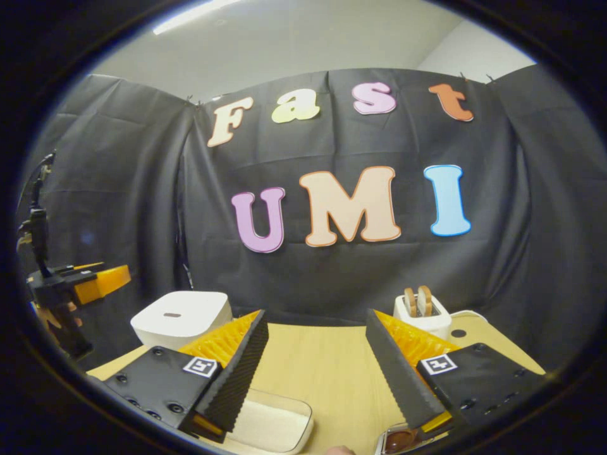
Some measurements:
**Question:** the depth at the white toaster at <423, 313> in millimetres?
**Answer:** 412 mm

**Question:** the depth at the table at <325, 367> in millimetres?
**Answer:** 423 mm

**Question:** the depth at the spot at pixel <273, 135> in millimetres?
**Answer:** 830 mm

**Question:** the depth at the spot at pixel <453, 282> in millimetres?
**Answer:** 596 mm

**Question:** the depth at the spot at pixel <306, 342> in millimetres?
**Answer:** 551 mm

